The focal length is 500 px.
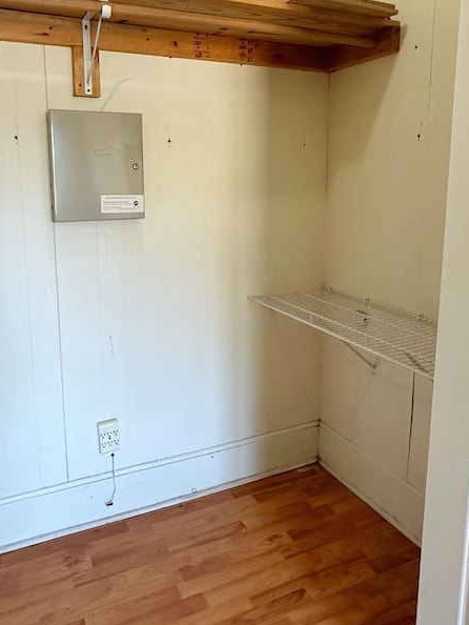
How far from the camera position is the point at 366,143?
203cm

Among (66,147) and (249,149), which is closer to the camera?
(66,147)

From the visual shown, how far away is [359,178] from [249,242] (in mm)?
532

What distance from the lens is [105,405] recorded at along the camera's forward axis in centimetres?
203

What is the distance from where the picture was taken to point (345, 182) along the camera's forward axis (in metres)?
2.18

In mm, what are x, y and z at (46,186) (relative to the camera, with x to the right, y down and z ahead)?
(-675, -453, 1729)

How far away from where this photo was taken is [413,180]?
185 centimetres

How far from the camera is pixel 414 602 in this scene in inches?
70.7

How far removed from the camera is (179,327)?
2108 millimetres

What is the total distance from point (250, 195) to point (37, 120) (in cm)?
90

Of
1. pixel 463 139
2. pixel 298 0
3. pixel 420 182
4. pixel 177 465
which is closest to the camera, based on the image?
pixel 463 139

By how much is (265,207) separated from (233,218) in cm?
16

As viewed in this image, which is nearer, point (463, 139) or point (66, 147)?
point (463, 139)

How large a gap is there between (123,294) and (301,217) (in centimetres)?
88

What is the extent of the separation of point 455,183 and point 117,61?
132cm

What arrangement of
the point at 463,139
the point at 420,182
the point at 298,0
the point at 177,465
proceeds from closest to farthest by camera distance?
1. the point at 463,139
2. the point at 298,0
3. the point at 420,182
4. the point at 177,465

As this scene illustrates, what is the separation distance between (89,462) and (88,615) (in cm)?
52

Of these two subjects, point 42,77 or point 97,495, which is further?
point 97,495

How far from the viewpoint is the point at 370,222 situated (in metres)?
2.07

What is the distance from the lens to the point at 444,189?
1.74m

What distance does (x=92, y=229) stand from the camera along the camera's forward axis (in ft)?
6.06

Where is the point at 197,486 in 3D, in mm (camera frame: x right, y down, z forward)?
(-171, 765, 2312)

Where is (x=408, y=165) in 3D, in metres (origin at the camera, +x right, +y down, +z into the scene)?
(0.65, -0.55, 1.86)
